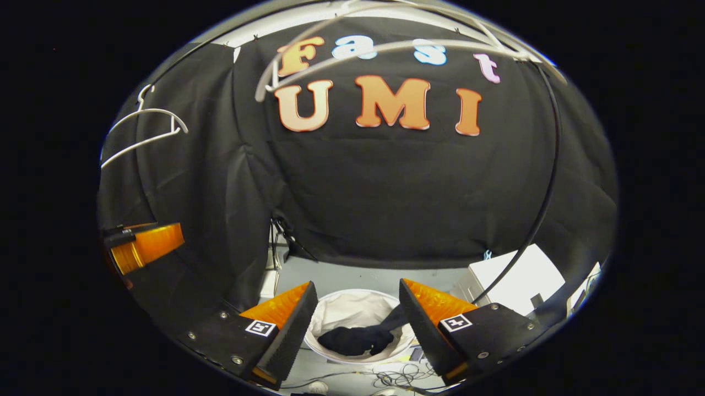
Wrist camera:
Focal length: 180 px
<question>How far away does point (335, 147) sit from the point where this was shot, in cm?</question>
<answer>85.4 centimeters</answer>
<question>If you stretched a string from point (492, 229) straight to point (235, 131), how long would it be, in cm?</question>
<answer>186.3 centimeters</answer>
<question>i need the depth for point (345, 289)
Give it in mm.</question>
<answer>1114 millimeters</answer>
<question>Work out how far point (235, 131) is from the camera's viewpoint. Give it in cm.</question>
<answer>73.1 centimeters</answer>
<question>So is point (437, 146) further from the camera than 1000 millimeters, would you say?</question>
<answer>No</answer>
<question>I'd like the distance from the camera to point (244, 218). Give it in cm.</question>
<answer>98.2 centimeters</answer>
